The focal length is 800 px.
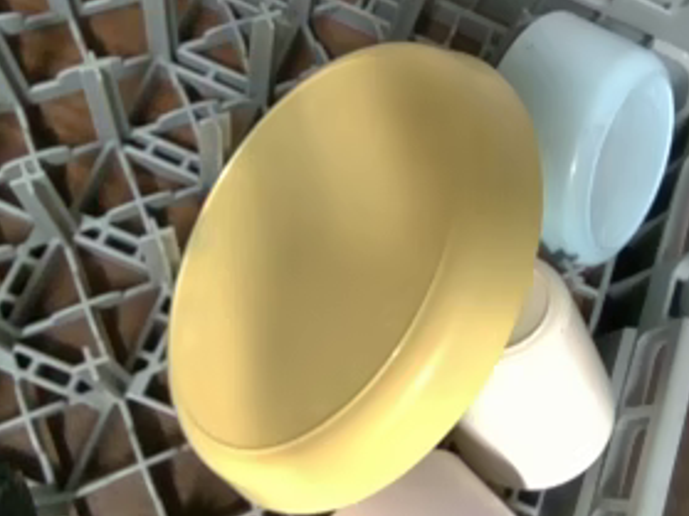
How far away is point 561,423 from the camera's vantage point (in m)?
0.32

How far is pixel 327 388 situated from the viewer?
0.25 metres

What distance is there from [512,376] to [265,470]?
0.10 metres

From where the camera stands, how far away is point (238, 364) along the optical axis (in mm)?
293

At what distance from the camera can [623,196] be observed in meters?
0.35

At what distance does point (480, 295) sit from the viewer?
232 mm

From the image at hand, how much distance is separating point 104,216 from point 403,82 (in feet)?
0.58

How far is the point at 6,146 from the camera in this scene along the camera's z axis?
39.5cm

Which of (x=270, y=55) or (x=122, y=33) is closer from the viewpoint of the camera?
(x=270, y=55)

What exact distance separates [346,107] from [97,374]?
6.45 inches

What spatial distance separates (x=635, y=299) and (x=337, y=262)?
0.606 feet

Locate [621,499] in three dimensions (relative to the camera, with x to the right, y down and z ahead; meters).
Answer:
(0.110, 0.095, 0.317)

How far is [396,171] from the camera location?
26.8cm

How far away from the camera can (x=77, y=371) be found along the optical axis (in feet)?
1.20

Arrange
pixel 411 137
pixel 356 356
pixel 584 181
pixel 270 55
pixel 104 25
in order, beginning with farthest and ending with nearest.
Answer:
pixel 104 25 > pixel 270 55 > pixel 584 181 > pixel 411 137 > pixel 356 356

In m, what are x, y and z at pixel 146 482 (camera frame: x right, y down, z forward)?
(-0.086, 0.097, 0.358)

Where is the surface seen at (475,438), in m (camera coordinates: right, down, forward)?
(0.054, 0.073, 0.328)

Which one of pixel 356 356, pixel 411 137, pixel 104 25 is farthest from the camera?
pixel 104 25

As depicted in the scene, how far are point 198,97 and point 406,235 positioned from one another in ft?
0.66

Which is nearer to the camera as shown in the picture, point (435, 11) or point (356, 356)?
point (356, 356)

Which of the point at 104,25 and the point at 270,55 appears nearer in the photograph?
the point at 270,55

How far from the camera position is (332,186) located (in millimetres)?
291

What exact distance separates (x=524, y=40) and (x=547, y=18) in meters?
0.02
